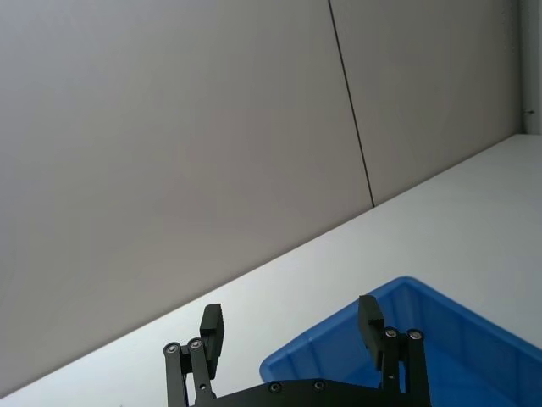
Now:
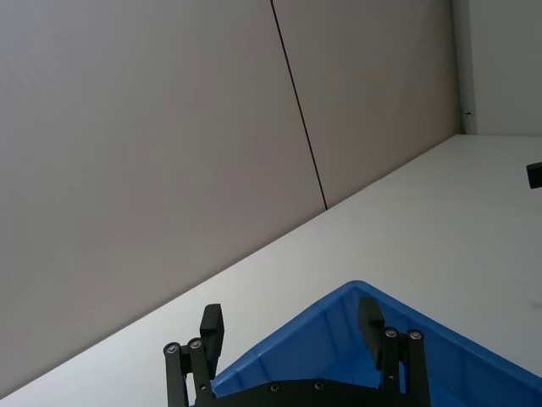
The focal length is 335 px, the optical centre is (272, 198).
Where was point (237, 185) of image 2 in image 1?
[288, 179]
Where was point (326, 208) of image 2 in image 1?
[373, 205]
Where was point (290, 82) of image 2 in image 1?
[343, 80]
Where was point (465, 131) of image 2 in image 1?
[526, 131]
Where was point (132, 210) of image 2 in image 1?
[190, 200]
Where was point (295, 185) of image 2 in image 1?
[343, 181]
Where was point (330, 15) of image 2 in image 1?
[386, 12]
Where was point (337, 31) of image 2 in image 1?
[393, 28]
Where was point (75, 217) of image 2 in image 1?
[141, 204]
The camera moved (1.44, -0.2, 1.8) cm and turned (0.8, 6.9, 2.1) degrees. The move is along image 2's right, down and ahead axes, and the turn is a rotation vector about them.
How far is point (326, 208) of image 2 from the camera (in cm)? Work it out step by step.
Match in image 1: (373, 205)
Lens distortion: small
Corrected for the turn = (373, 205) rotated by (-0.8, -6.9, -2.1) degrees = (331, 207)
Parallax in x = 331 - 326 = 5 px, too small to triangulate
Estimated depth ≈ 65.2 cm
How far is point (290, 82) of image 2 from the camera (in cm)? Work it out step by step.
Match in image 1: (343, 80)
Lens distortion: small
Corrected for the turn = (343, 80) rotated by (-0.8, -6.9, -2.1) degrees = (297, 85)
Parallax in x = 297 - 290 = 7 px, too small to triangulate
Estimated depth ≈ 56.0 cm
